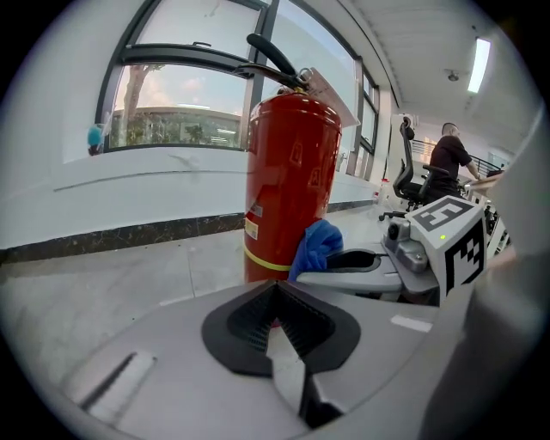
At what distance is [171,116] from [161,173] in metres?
0.49

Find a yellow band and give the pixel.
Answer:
(261, 261)

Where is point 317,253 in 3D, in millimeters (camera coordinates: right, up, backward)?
(50, -41, -141)

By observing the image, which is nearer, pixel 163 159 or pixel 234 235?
pixel 163 159

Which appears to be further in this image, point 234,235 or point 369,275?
point 234,235

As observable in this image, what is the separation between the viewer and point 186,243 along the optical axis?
485 mm

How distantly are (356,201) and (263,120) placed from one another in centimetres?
173.8

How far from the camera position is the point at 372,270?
10.2 cm

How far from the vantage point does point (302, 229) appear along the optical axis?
0.15m

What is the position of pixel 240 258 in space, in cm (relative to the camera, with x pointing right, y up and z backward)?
(-12.3, -15.1, -45.9)

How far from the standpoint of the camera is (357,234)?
77.4cm

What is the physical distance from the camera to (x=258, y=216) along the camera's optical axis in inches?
6.33

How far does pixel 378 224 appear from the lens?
102.7 cm

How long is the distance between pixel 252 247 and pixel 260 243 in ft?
0.07

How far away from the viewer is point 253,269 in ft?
0.63

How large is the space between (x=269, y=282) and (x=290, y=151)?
4.95 inches

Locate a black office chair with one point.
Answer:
(404, 176)

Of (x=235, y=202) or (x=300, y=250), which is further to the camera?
(x=235, y=202)

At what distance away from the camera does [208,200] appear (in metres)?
0.53
